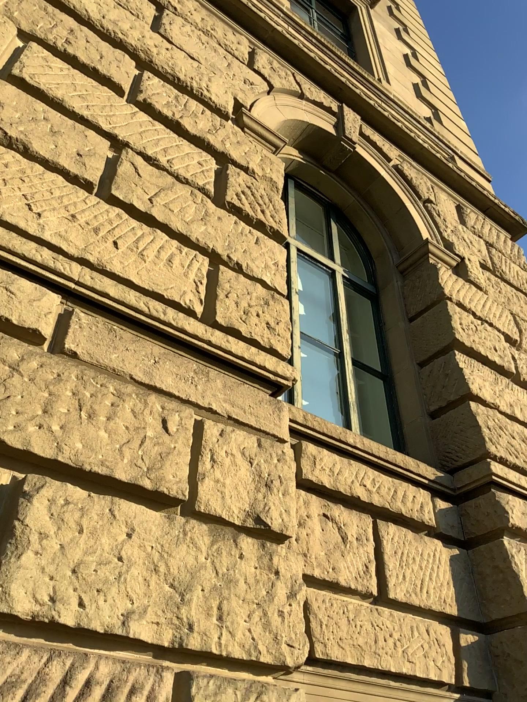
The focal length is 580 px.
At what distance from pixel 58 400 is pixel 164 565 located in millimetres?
708

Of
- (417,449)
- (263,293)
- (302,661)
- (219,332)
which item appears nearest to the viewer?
(302,661)

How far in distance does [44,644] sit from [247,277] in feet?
7.10

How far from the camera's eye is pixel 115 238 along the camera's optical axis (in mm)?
2844

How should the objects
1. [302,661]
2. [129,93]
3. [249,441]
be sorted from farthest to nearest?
[129,93] > [249,441] > [302,661]

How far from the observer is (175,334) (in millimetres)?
2787

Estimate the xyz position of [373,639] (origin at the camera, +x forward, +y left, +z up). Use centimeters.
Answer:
(292, -55, -148)

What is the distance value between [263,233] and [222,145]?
30.6 inches

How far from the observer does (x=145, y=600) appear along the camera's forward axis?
1.95m

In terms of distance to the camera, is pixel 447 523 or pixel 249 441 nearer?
pixel 249 441

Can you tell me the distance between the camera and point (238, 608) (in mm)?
2145

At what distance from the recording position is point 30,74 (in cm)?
310

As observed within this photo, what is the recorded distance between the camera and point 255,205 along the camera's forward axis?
382 centimetres

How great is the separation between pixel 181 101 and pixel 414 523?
317cm

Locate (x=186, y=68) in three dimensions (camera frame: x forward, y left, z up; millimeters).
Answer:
(4320, 560, 2040)

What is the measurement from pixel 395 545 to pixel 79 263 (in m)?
2.34

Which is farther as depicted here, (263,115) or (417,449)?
(263,115)

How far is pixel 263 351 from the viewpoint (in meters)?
3.11

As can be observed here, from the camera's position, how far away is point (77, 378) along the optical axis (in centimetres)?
226

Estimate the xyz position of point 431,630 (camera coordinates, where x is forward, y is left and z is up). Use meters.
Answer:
(3.15, -0.91, -1.55)

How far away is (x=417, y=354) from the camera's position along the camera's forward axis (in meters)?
4.84

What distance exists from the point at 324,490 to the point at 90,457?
1532 millimetres
